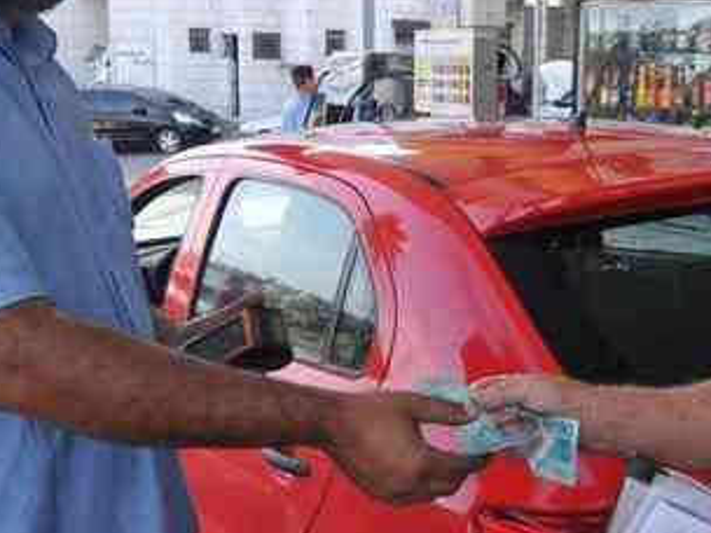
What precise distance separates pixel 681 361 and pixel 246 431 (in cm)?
102

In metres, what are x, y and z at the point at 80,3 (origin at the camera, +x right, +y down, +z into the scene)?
(-8.49, -8.29, 33.76)

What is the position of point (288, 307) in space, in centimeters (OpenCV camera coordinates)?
(-15, 10, 259)

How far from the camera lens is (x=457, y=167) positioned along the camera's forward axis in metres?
2.32

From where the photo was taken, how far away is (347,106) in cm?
1155

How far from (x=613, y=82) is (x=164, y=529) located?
308 inches

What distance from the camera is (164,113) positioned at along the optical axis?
73.3 feet

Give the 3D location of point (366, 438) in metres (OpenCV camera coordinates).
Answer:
(0.02, 0.23, 1.45)

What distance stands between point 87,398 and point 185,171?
2.13 metres

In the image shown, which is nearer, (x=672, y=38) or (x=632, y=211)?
(x=632, y=211)

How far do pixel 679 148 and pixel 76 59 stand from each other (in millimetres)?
33508

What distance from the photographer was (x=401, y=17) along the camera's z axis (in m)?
28.2

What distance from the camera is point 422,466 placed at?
1.46 meters

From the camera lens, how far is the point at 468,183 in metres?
2.20

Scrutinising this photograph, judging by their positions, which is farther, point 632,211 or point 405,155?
point 405,155

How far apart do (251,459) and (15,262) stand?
141 cm

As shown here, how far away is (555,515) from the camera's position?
5.73 feet

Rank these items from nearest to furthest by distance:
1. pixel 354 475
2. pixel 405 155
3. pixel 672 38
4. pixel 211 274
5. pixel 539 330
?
pixel 354 475, pixel 539 330, pixel 405 155, pixel 211 274, pixel 672 38

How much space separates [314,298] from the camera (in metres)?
2.49

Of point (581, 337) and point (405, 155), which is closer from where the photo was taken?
point (581, 337)

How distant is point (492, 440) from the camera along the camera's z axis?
5.17 ft

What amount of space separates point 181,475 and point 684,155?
138cm

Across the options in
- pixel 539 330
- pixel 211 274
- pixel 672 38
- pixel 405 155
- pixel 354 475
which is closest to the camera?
pixel 354 475
